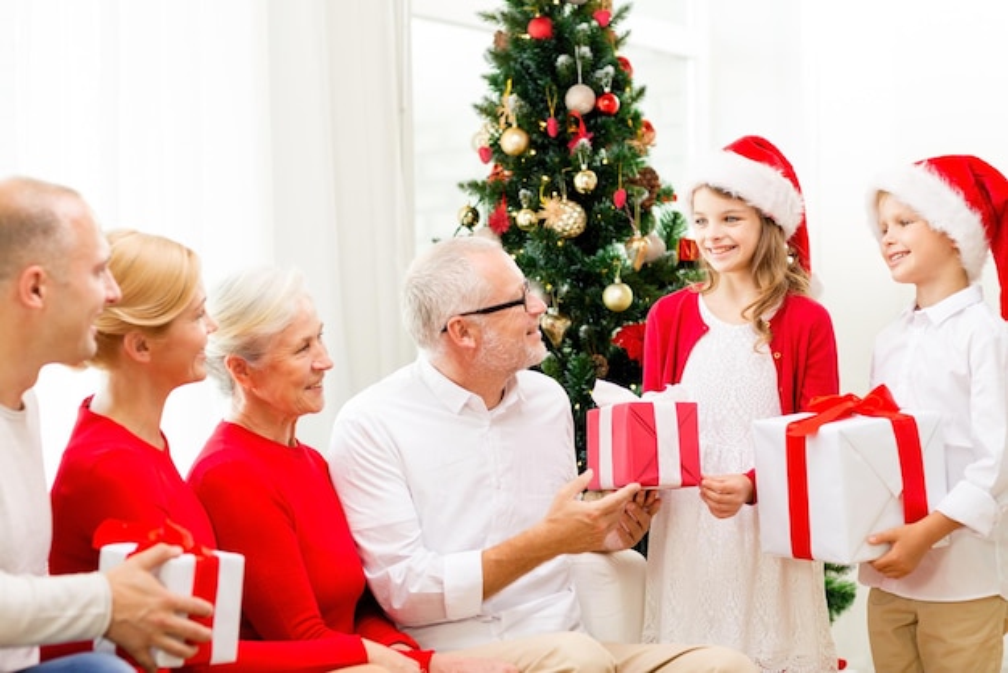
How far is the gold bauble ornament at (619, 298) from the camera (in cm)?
355.9
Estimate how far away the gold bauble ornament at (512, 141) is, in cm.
362.9
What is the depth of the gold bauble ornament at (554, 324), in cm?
361.5
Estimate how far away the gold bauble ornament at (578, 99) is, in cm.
359.2
